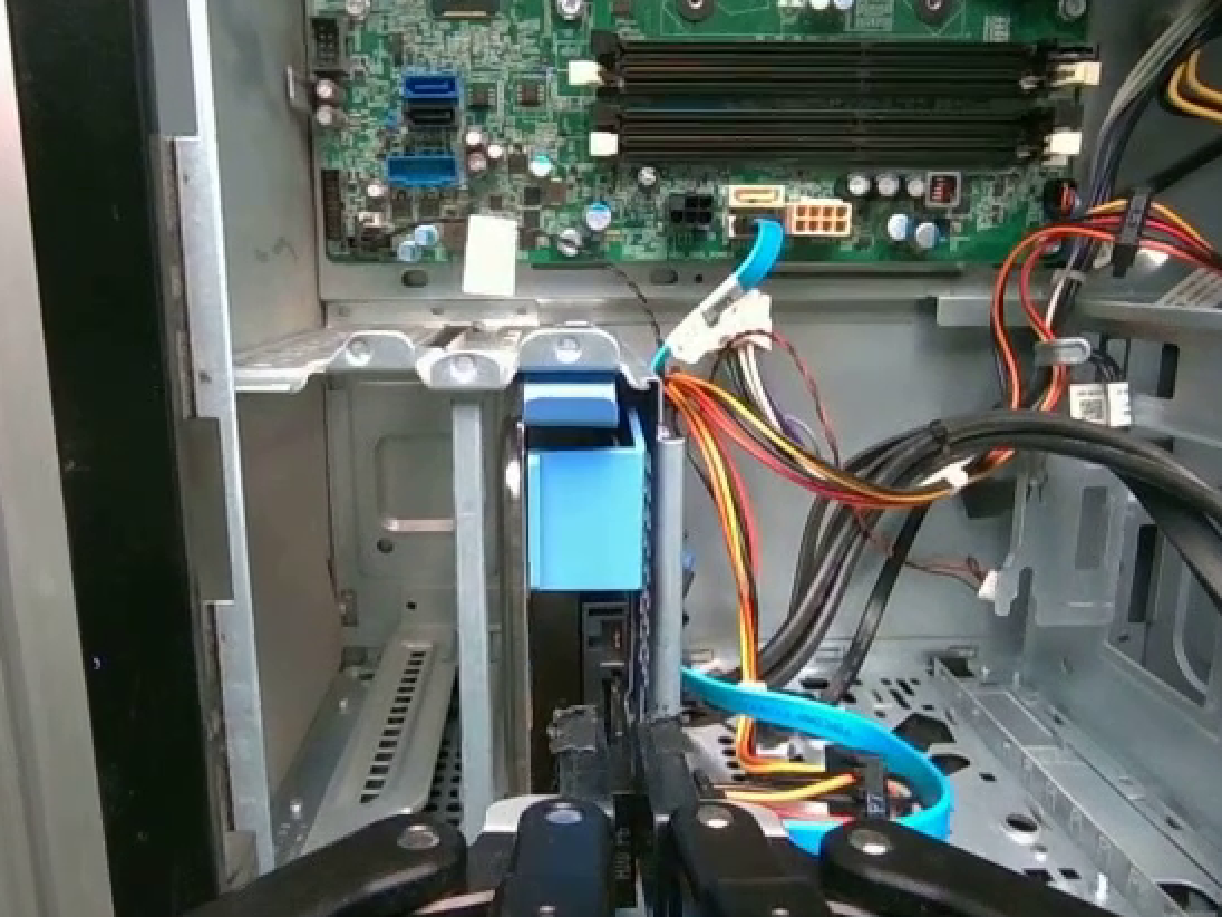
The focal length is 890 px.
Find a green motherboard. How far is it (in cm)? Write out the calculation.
Position in the image: (777, 68)
Edges: (315, 74), (1053, 74)
Size in the image = 1053 - 315 = 738 px
True size ≈ 22.9 cm
Depth = focal length * true size / size in the image = 890 * 22.9 / 738 = 27.6 cm
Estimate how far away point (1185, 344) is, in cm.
23.8
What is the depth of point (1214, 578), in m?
0.204
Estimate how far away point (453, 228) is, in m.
0.286
